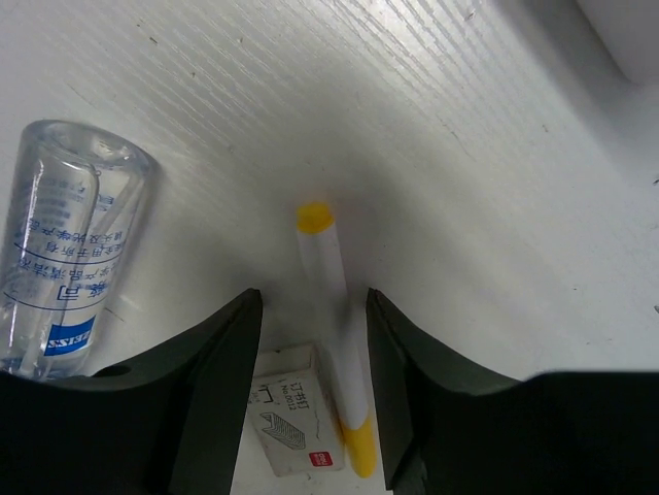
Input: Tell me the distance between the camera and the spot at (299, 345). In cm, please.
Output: roughly 15.8 cm
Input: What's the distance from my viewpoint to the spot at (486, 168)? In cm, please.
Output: roughly 12.9 cm
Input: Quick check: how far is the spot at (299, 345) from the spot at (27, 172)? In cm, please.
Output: roughly 10.4 cm
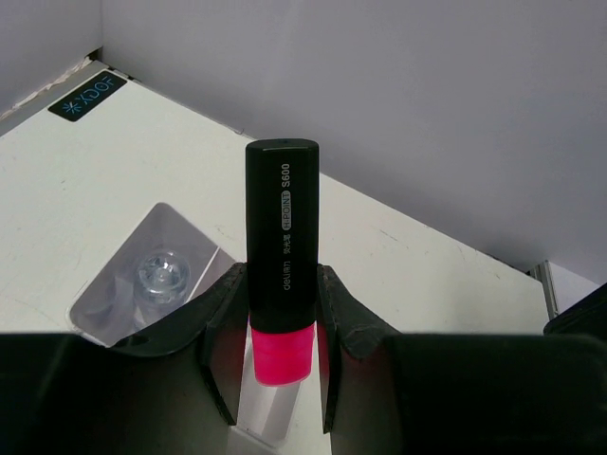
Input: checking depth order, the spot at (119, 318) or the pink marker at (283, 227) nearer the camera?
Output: the pink marker at (283, 227)
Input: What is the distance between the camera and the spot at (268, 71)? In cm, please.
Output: roughly 49.3 cm
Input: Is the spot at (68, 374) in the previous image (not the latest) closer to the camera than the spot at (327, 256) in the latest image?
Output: yes
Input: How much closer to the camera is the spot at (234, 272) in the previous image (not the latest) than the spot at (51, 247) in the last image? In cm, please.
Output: 19.0 cm
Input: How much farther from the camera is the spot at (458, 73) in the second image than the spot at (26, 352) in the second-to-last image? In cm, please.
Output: 29.9 cm
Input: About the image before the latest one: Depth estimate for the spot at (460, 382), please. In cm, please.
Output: roughly 6.8 cm
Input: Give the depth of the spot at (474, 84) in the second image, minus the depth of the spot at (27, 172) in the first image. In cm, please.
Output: 32.5 cm
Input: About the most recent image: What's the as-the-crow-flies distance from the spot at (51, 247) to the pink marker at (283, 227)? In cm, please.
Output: roughly 30.2 cm
